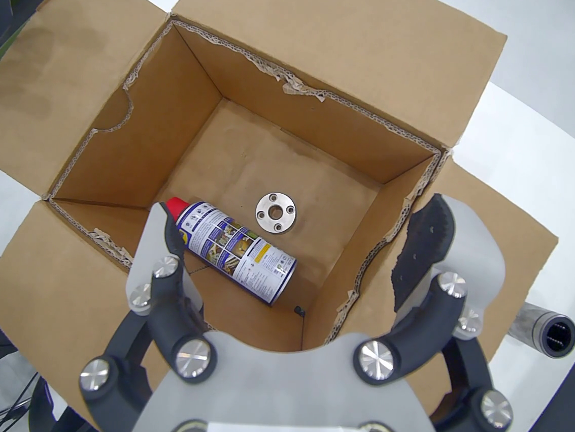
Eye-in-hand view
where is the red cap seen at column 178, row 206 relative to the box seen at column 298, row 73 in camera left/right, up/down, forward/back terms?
left by 16.0 cm, down by 12.8 cm, forward by 10.2 cm
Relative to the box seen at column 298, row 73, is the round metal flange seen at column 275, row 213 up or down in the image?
down
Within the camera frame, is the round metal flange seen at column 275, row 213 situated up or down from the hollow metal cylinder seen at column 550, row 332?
up
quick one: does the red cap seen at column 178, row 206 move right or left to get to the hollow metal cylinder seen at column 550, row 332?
right
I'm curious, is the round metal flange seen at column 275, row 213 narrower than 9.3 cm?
yes
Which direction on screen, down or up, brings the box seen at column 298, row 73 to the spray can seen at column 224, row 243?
down
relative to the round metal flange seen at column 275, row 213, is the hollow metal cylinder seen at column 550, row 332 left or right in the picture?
right
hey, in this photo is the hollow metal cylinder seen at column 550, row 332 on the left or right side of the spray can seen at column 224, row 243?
right
